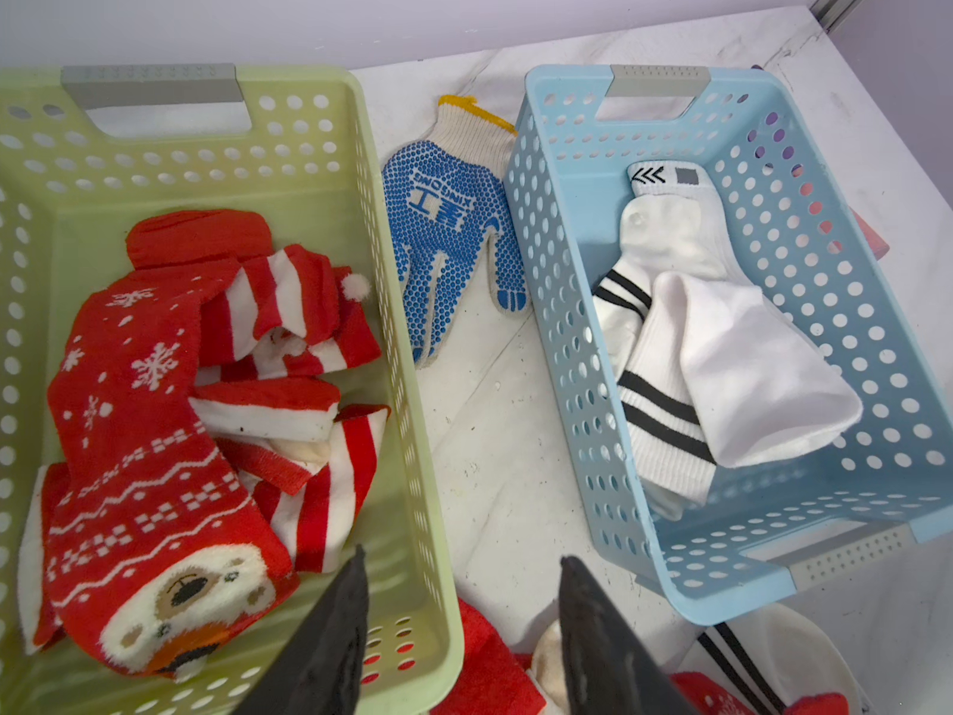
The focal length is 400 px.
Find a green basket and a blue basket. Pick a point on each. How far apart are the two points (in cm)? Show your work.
Green basket: pixel (28, 192), depth: about 23.6 cm
Blue basket: pixel (897, 478), depth: about 25.5 cm
Gap in the image plane: about 55.8 cm
Depth gap = 25.5 - 23.6 = 1.9 cm
Total distance = sqrt(gap in the image plane^2 + depth gap^2) = sqrt(55.8^2 + 1.9^2) = 55.8 cm
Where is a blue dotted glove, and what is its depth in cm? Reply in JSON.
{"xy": [449, 212], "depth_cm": 30.5}
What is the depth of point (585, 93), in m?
0.265
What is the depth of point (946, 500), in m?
0.223
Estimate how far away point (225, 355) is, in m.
0.205
